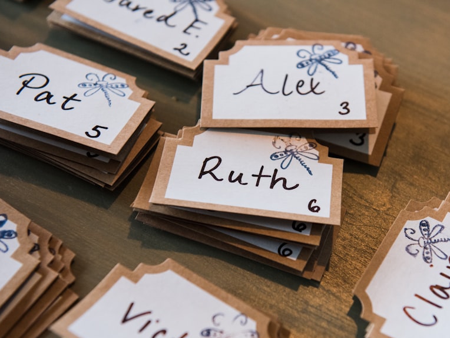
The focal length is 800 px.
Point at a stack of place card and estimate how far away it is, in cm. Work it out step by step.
Position in the image: (247, 195)
Endpoints: (148, 172), (338, 218)
Span in the image = √((338 − 148)² + (218 − 172)²) = 195 px
Real span ≈ 9.3 cm
Depth = focal length × real span ÷ span in the image = 800 × 9.3 ÷ 195 = 38.2 cm
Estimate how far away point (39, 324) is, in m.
0.35
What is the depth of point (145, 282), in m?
0.35
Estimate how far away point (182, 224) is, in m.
0.38
